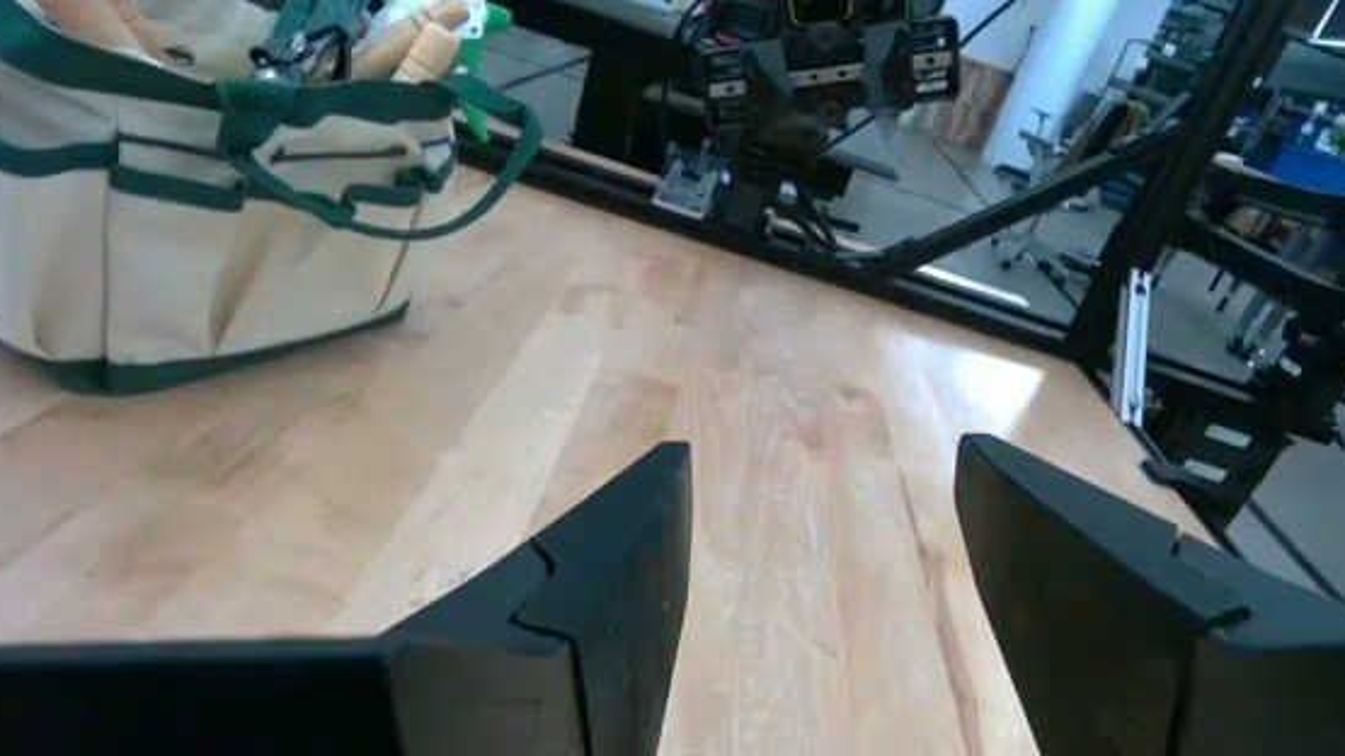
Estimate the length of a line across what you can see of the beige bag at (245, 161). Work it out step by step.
Actual span ≈ 17.0 cm
Edge pixels: (235, 361), (253, 5)
Span in pixels = √((253 - 235)² + (361 - 5)²) = 356 px
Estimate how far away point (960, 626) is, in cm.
35.7
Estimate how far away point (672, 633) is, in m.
0.090
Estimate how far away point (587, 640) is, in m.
0.061
